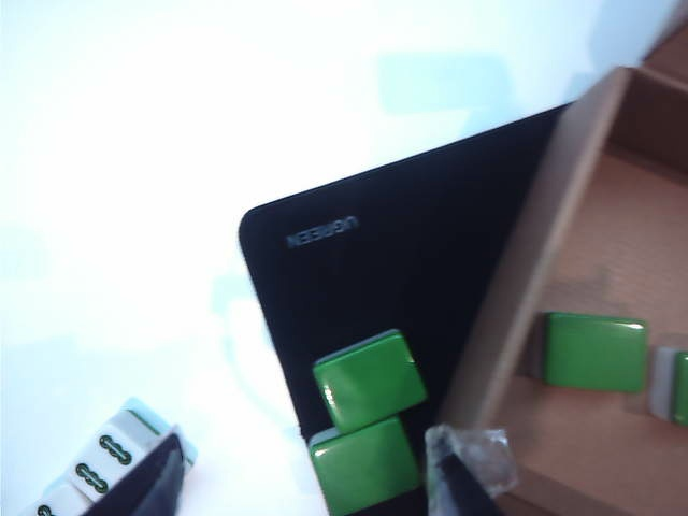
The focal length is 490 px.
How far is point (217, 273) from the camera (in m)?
0.243
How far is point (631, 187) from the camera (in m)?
0.239
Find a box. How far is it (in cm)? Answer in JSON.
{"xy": [598, 244], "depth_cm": 23.8}
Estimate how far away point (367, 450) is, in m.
0.215
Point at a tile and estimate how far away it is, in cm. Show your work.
Location: (369, 381)
Edges: (323, 400), (414, 362)
Apparent size = √((414 - 323)² + (400 - 362)²) = 99 px
Real size ≈ 4.4 cm
Depth = focal length × real size / apparent size = 490 × 4.4 / 99 = 21.8 cm
